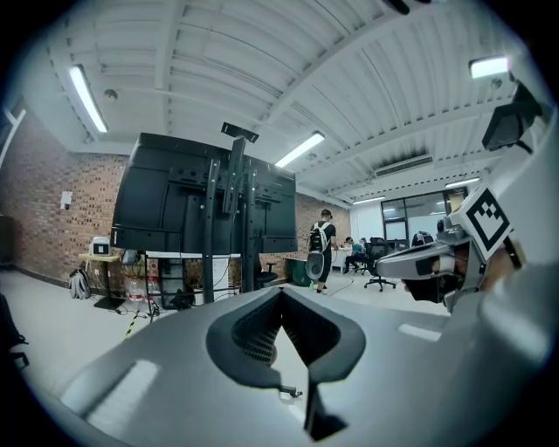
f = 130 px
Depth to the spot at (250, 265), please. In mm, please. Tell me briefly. In this image, the depth of the spot at (250, 265) is roughly 642 mm.
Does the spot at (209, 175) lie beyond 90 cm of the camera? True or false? false
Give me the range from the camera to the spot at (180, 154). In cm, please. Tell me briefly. The camera is separated from the spot at (180, 154) by 60.9 cm.
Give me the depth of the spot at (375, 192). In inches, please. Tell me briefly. The z-distance from the camera to the spot at (375, 192) is 177.7 in.
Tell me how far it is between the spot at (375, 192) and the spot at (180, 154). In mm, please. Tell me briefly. Taking depth into account, the spot at (375, 192) and the spot at (180, 154) are 5936 mm apart.
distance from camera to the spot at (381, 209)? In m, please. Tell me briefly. The spot at (381, 209) has a depth from the camera of 4.391 m.
